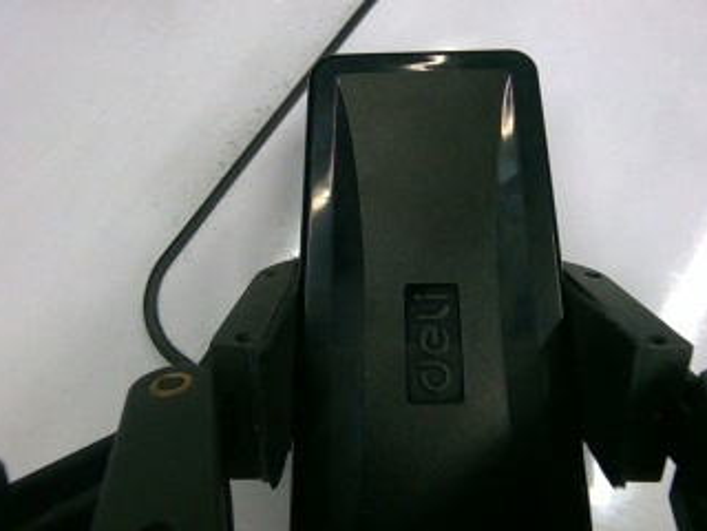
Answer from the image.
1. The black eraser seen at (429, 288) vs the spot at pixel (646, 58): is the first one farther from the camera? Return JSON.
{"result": false}
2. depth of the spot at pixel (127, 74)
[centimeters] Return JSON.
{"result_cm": 15.0}
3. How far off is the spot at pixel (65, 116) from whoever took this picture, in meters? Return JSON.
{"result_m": 0.148}
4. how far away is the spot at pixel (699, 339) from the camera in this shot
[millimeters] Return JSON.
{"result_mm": 108}
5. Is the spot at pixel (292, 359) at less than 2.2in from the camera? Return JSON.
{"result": false}
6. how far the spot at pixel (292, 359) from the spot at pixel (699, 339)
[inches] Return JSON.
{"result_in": 3.8}
